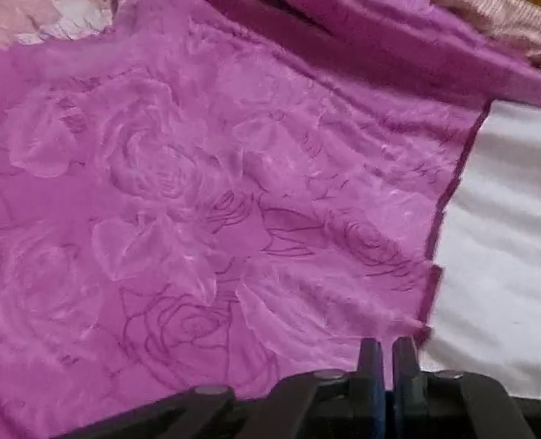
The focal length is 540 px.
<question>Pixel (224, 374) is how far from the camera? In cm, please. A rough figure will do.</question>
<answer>27 centimetres.</answer>
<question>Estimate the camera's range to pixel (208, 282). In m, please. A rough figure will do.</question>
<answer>0.32 metres.</answer>
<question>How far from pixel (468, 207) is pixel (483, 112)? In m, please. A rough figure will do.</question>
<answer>0.15 metres.</answer>
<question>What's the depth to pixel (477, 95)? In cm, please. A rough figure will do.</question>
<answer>58 centimetres.</answer>
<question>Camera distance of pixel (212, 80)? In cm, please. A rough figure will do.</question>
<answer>49 centimetres.</answer>
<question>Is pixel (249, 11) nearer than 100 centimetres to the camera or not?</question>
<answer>Yes.</answer>
